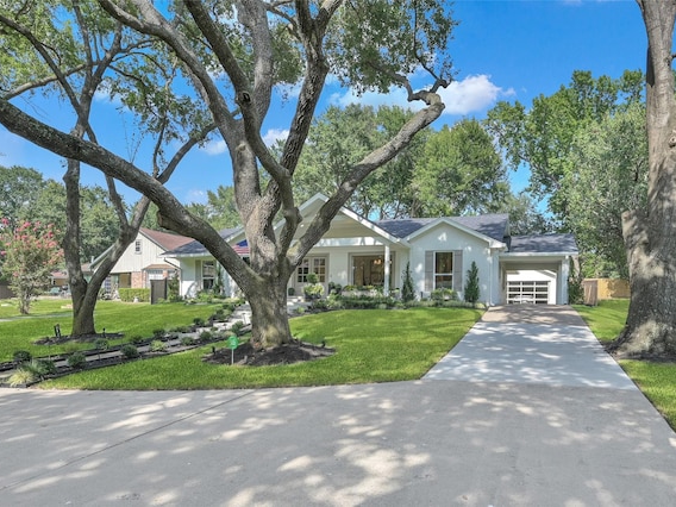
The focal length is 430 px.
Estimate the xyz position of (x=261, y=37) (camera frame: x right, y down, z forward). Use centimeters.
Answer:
(-147, -416, 840)

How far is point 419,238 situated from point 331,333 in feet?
32.4

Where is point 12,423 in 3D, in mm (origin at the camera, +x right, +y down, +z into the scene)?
(-3311, 1728, 4531)

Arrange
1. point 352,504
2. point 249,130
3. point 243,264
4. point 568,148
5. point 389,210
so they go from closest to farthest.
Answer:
point 352,504 → point 249,130 → point 243,264 → point 568,148 → point 389,210

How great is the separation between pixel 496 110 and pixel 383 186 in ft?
36.3

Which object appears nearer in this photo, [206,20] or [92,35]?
[206,20]

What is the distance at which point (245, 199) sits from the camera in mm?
8595

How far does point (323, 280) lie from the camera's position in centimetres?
2160

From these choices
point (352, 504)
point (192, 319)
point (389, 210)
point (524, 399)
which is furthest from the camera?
point (389, 210)

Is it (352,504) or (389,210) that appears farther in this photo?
(389,210)

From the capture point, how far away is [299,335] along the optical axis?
36.6 feet

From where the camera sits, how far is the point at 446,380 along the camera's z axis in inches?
241

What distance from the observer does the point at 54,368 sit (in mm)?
6785

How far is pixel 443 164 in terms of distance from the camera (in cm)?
3263

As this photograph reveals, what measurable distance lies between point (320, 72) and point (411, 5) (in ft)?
13.8

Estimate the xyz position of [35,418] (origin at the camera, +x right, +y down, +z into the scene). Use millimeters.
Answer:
(-3190, 1739, 4682)

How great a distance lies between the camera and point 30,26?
10379 millimetres

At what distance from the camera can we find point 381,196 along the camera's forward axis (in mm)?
35299

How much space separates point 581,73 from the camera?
31361mm

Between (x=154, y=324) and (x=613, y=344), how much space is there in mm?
12734

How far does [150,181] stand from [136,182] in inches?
7.5

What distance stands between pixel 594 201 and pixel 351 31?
17.0 metres

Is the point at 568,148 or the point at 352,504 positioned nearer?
the point at 352,504
